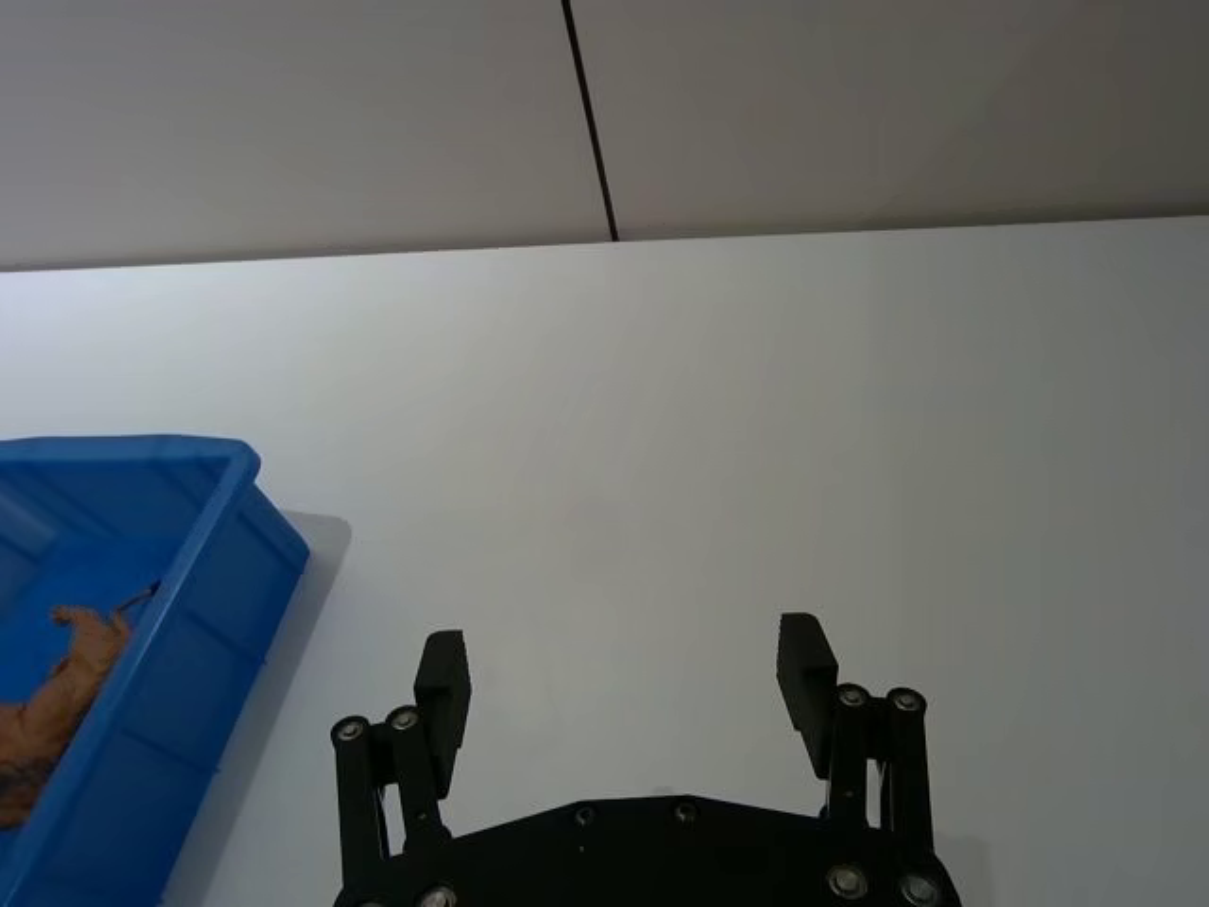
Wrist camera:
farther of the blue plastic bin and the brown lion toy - The blue plastic bin.
